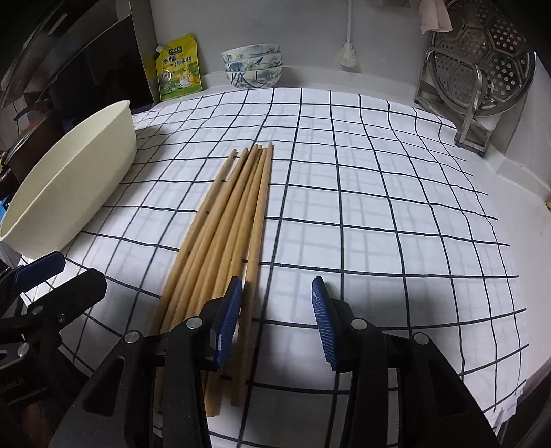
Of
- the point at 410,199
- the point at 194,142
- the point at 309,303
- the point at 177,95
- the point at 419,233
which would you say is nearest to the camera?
the point at 309,303

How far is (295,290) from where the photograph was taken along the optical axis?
0.427 ft

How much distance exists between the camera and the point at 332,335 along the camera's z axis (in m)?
0.074

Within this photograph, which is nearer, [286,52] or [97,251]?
[97,251]

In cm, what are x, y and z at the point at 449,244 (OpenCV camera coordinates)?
(15.1, 0.8, 13.9)

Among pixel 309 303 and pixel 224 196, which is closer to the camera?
pixel 309 303

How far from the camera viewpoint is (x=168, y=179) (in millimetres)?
203

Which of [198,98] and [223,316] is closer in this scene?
[223,316]

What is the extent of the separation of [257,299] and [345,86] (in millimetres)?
504

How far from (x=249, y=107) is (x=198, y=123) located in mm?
85

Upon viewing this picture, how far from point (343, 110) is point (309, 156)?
145mm

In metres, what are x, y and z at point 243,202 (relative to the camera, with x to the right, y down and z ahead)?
(-0.027, -0.027, 0.172)

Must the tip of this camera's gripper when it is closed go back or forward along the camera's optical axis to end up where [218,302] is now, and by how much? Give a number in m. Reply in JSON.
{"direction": "back", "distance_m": 0.034}

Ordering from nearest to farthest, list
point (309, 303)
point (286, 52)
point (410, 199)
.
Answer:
point (309, 303)
point (410, 199)
point (286, 52)

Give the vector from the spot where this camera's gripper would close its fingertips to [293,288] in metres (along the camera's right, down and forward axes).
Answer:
(0.010, -0.003, 0.002)

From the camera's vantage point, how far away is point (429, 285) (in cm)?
12.2

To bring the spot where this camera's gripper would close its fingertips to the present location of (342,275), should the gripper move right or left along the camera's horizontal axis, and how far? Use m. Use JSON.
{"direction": "right", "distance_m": 0.042}

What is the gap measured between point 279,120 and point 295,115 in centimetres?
2.8

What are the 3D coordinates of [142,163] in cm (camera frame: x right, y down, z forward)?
(-18.2, -9.7, 23.3)

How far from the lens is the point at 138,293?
0.129m

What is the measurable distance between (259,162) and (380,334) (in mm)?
184

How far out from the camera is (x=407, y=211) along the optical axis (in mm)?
163

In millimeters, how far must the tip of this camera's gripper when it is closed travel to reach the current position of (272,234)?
46

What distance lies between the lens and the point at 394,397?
8.1 cm

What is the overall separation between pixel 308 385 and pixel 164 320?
0.097m

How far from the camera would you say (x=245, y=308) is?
122mm

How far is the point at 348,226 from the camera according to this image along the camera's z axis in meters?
0.157
